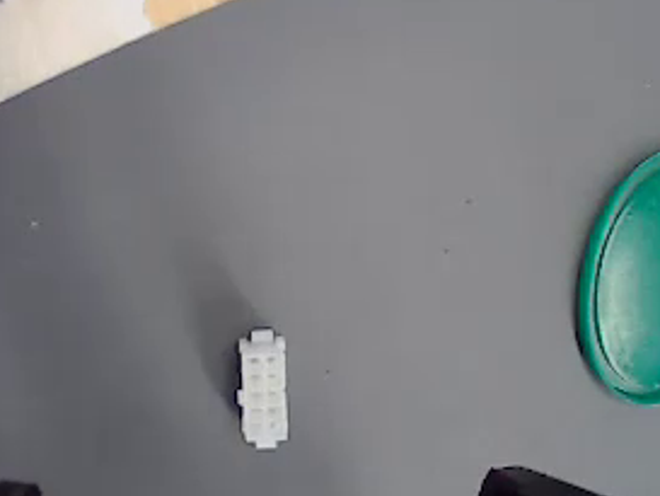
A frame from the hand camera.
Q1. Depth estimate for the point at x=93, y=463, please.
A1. about 0.172 m

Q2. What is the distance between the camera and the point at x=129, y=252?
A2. about 0.175 m

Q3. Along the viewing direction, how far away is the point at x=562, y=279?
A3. about 0.190 m

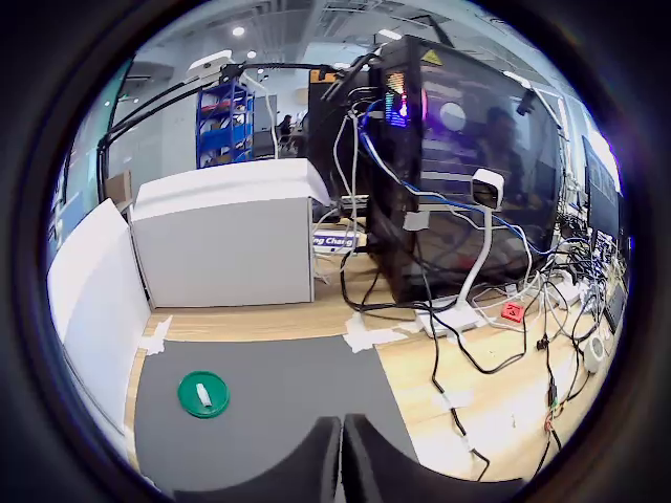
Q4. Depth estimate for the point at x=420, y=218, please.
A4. about 0.436 m

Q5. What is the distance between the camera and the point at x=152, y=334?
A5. about 0.409 m

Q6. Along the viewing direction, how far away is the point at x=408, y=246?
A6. about 0.465 m

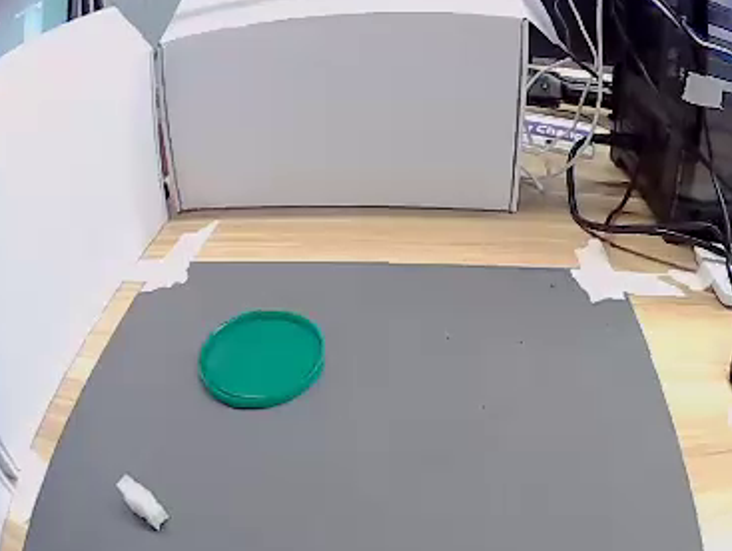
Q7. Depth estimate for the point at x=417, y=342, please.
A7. about 0.363 m

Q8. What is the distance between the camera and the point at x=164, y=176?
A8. about 0.520 m

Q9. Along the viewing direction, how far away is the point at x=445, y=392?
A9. about 0.325 m

